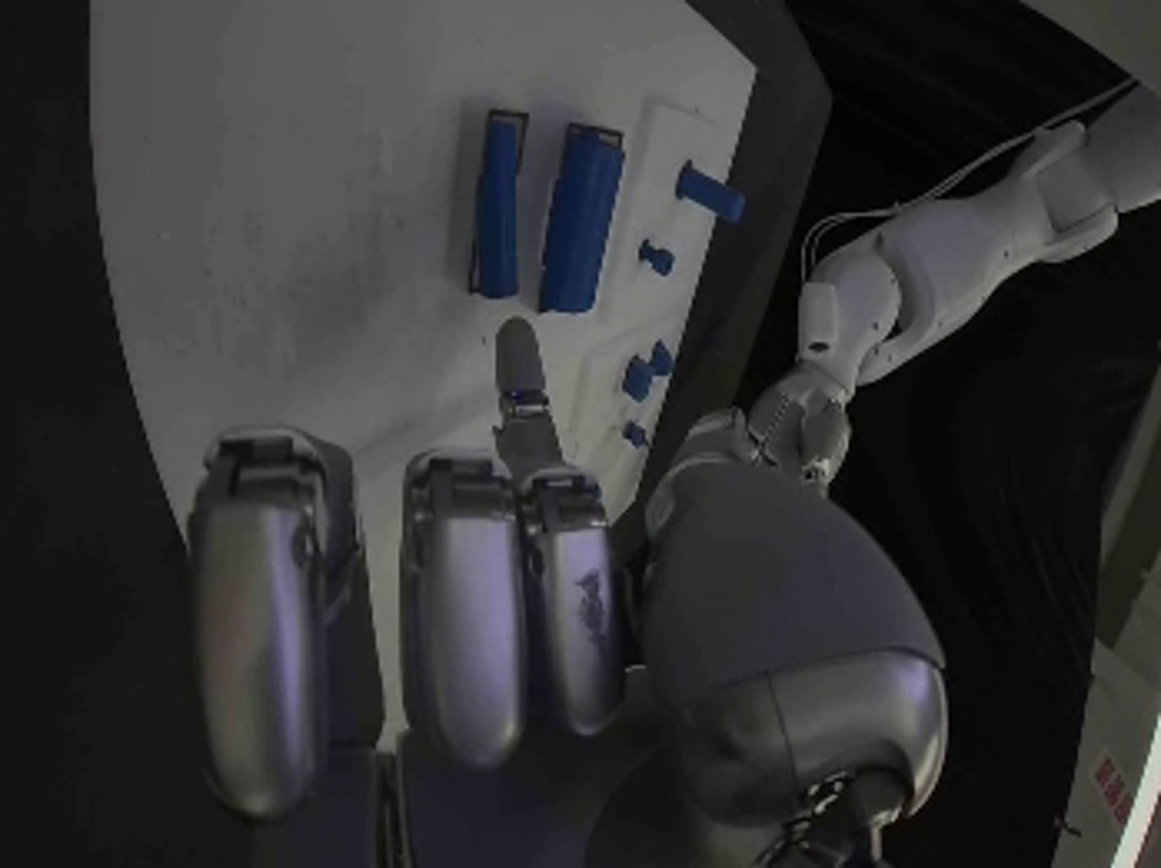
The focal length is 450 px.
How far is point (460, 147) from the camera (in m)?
0.143
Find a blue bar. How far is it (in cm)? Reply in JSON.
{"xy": [593, 157], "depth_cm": 16.7}
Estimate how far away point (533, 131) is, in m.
0.167
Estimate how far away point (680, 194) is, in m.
0.280
